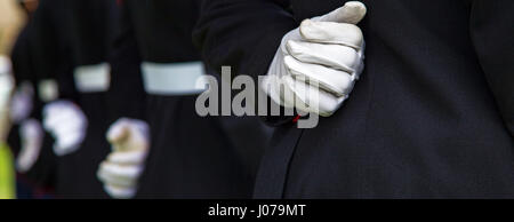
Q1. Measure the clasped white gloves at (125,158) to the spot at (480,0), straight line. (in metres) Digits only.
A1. 0.674

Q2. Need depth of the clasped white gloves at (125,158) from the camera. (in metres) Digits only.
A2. 1.574

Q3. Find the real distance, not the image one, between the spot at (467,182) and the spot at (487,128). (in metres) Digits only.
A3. 0.056

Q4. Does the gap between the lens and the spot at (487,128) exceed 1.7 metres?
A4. No.

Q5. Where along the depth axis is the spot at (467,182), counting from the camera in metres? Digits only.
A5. 1.074

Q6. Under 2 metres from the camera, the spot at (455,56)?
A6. Yes.

